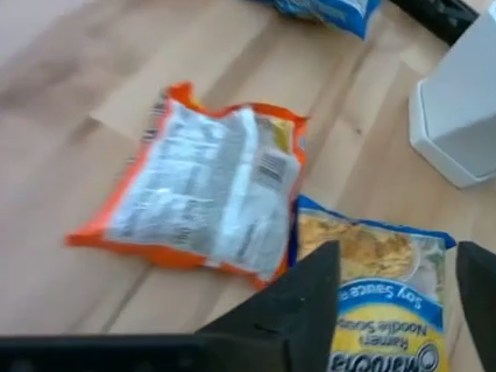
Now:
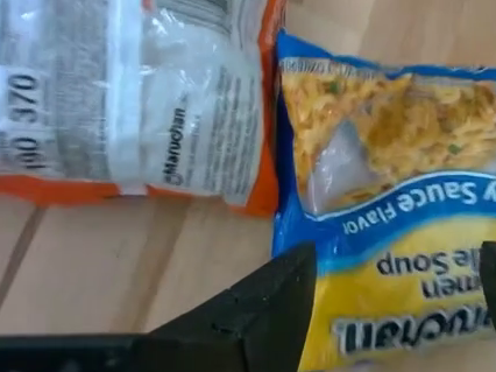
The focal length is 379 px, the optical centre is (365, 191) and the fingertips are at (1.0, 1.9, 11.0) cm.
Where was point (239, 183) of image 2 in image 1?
[269, 267]
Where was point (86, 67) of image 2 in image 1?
[218, 200]
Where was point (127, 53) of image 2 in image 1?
[237, 196]
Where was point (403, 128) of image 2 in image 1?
[356, 252]
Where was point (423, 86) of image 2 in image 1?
[368, 231]
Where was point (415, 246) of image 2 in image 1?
[357, 316]
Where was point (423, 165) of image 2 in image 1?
[365, 272]
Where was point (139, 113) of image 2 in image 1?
[235, 224]
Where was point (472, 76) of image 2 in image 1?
[395, 229]
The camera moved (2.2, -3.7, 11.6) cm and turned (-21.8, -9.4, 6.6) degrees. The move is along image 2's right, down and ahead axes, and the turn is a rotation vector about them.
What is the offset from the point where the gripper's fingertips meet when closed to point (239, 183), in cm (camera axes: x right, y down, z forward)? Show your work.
In image 1: (269, 267)
Lens distortion: small
Corrected for the turn = (269, 267) rotated by (21.8, 9.4, -6.6) degrees = (335, 128)
Parallax in x = 335 - 239 = 96 px
Pixels from centre = 335 - 365 = -30 px
Depth = (focal length * move right - pixels from centre * move ahead) / parallax = (379 * 2.2 - (-30) * 11.6) / 96 = (833.8 - (-348)) / 96 = 1181.8 / 96 = 12.3 cm
Right of the camera = (x - centre x) * depth / focal length = (239 - 365) * 12.3 / 379 = -4.1 cm
Down from the camera = (y - centre y) * depth / focal length = (183 - 191) * 12.3 / 379 = -0.3 cm
Offset = (right, down, depth) - fingertips = (-4.1, -0.3, 12.3) - (1.0, 1.9, 11.0) = (-5.1, -2.2, 1.3) cm
Between the fingers? no
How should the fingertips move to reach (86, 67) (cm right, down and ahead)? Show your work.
In image 1: (218, 200)
Lens distortion: small
Corrected for the turn = (218, 200) rotated by (21.8, 9.4, -6.6) degrees = (274, 67)
Parallax in x = 274 - 86 = 188 px
Pixels from centre = 274 - 365 = -91 px
Depth = (focal length * move right - pixels from centre * move ahead) / parallax = (379 * 2.2 - (-91) * 11.6) / 188 = (833.8 - (-1055.6)) / 188 = 1889.4 / 188 = 10.1 cm
Right of the camera = (x - centre x) * depth / focal length = (86 - 365) * 10.1 / 379 = -7.4 cm
Down from the camera = (y - centre y) * depth / focal length = (67 - 191) * 10.1 / 379 = -3.3 cm
Offset = (right, down, depth) - fingertips = (-7.4, -3.3, 10.1) - (1.0, 1.9, 11.0) = (-8.4, -5.2, -0.9) cm
Between the fingers? no
